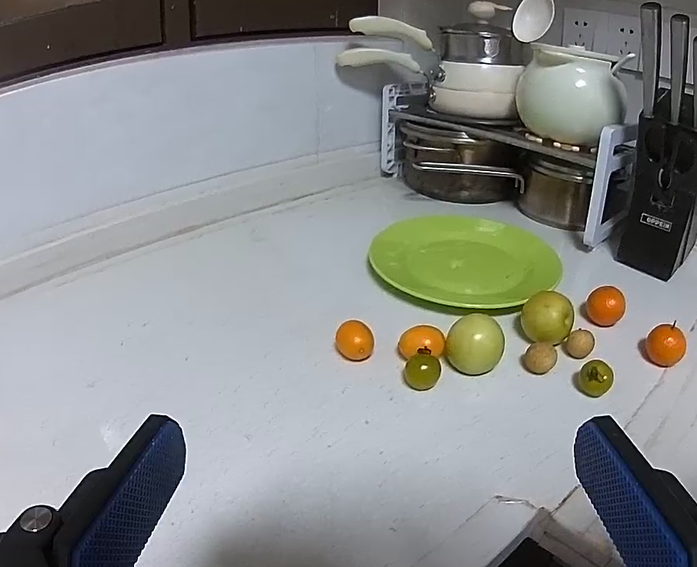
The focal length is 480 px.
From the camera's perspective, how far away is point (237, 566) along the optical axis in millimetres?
237

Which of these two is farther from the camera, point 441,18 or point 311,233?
point 441,18

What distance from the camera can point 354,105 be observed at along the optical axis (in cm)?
75.6

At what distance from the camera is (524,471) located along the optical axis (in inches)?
11.36

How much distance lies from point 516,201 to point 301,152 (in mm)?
357

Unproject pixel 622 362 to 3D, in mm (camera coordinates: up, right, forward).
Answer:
(-73, 250, 378)

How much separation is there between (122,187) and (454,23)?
59.8 centimetres

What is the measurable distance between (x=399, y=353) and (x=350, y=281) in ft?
0.44

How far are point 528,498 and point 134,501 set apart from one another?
0.866 ft

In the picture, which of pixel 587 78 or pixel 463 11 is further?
pixel 463 11

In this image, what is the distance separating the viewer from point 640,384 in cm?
35.1

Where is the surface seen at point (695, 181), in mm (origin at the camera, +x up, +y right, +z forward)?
(120, 401, 434)

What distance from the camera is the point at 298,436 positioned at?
32.7cm

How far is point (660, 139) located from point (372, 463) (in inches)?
18.33

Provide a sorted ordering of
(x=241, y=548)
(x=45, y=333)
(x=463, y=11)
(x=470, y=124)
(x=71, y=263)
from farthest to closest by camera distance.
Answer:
(x=463, y=11), (x=470, y=124), (x=71, y=263), (x=45, y=333), (x=241, y=548)

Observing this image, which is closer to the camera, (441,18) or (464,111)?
(464,111)

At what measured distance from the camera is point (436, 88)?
69.1cm

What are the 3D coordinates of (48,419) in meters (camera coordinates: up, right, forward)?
(-0.114, -0.257, 0.334)

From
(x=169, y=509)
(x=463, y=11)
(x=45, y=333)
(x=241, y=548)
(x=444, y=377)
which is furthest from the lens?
(x=463, y=11)

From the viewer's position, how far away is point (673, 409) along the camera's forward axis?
318mm

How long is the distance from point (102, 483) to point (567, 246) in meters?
0.62

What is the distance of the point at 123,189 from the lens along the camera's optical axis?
57.9 centimetres

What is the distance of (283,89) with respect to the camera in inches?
26.30
